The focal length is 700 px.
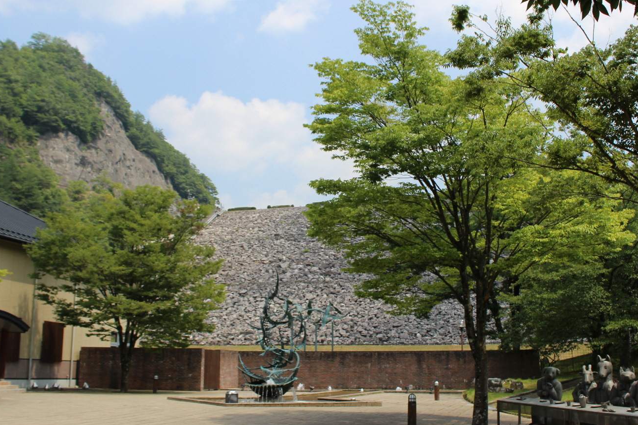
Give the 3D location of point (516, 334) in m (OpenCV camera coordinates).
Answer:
(9.41, 5.80, 33.01)

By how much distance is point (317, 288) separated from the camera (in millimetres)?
53298

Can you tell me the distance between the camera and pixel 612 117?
10531mm

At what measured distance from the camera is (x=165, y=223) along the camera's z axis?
3102cm

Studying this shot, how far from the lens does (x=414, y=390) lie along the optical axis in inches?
1386

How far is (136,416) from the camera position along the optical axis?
18.6 metres

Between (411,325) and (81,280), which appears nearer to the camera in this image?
(81,280)

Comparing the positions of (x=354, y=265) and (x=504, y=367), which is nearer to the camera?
(x=354, y=265)

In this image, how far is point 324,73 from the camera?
18.0 m

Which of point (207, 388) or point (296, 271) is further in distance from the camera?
point (296, 271)

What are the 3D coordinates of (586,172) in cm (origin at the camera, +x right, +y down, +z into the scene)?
(439, -66, 1133)

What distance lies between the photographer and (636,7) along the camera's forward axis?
17.1 ft

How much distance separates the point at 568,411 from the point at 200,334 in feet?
122

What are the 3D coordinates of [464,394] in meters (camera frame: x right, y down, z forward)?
(6.21, 7.78, 29.73)

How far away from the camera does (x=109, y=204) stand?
1251 inches

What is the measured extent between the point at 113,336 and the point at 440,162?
22757 mm

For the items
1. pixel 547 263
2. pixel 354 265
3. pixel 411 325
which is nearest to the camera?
pixel 354 265

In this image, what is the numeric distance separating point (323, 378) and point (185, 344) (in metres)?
8.89

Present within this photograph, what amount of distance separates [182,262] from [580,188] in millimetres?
21960

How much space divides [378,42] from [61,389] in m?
23.5

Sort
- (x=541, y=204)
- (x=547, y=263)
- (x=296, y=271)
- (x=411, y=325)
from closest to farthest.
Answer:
(x=541, y=204) < (x=547, y=263) < (x=411, y=325) < (x=296, y=271)

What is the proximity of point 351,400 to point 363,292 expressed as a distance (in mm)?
8436

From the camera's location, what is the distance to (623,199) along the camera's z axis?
12075 mm
